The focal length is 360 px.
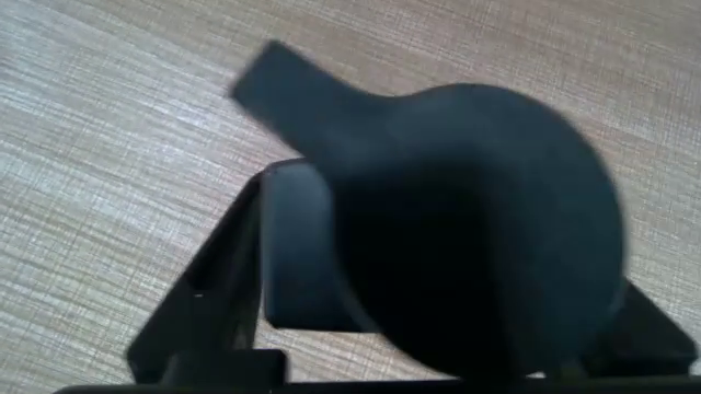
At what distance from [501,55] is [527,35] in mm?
21

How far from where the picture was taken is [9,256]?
159mm

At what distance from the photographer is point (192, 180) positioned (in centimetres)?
17.3

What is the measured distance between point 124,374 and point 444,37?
0.749 feet

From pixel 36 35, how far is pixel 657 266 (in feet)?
1.118

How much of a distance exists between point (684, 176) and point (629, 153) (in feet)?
0.107

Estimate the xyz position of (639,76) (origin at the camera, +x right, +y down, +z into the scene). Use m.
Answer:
(0.166, -0.068, 0.202)

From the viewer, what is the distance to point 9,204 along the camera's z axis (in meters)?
0.164

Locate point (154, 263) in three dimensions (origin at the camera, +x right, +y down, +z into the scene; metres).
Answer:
(-0.091, 0.032, 0.166)

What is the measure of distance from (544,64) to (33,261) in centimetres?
27.6

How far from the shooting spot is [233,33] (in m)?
0.185

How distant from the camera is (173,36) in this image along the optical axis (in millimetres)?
183

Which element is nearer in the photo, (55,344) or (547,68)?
(55,344)

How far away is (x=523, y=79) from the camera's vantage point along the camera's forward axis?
0.196 m

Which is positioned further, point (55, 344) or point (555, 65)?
point (555, 65)

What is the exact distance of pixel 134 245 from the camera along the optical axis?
0.166 m

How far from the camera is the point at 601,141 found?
7.65 inches

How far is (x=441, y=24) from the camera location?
0.647ft

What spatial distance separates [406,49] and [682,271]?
186mm

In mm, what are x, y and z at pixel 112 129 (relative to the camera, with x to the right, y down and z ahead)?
(-116, -32, 174)
